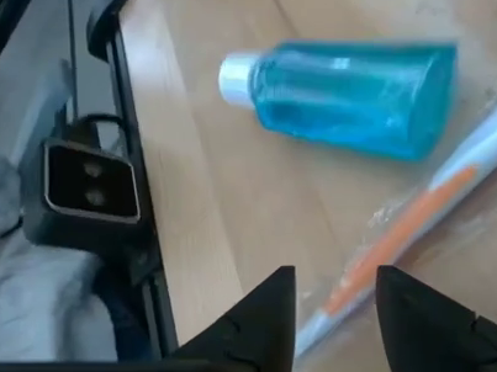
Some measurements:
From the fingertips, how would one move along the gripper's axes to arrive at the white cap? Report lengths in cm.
3.4 to the left, 5.6 up, 7.2 forward
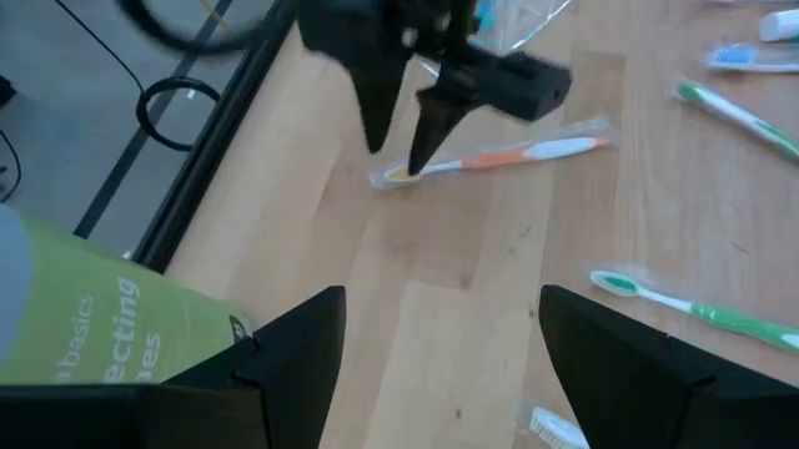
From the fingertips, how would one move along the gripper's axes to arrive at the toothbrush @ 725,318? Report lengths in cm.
19.9 to the right, 8.8 down, 12.8 forward
